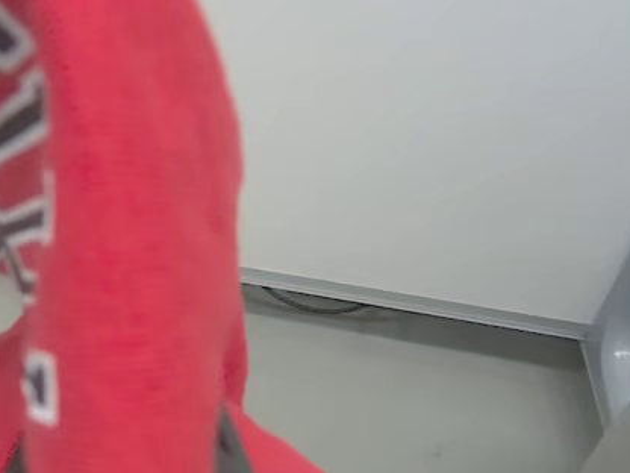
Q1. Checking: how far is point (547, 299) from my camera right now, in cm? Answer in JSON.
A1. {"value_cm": 73.5}

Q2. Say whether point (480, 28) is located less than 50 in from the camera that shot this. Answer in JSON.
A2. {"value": true}

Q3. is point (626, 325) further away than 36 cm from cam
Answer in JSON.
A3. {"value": true}

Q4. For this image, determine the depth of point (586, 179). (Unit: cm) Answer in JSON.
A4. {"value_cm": 65.7}

